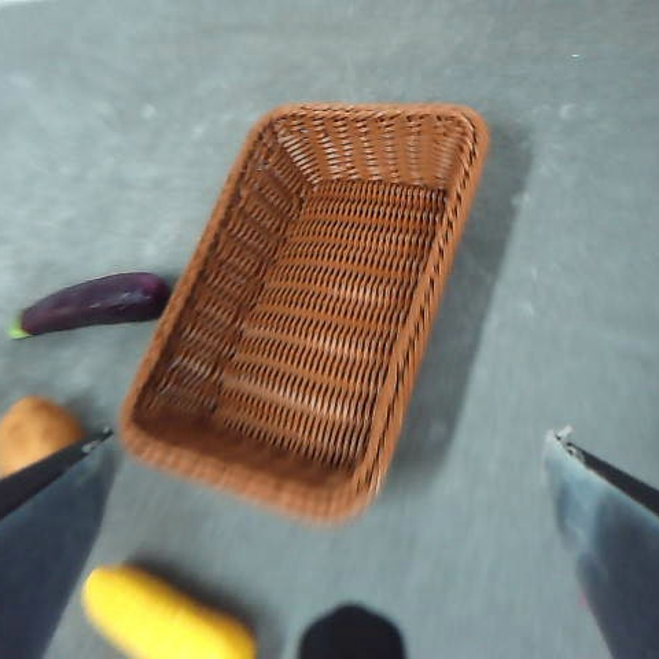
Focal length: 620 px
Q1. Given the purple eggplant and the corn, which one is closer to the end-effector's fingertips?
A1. the corn

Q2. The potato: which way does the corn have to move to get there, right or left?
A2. left

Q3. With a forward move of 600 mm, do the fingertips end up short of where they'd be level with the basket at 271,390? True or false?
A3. false

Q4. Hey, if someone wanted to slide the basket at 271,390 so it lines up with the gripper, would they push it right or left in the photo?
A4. right

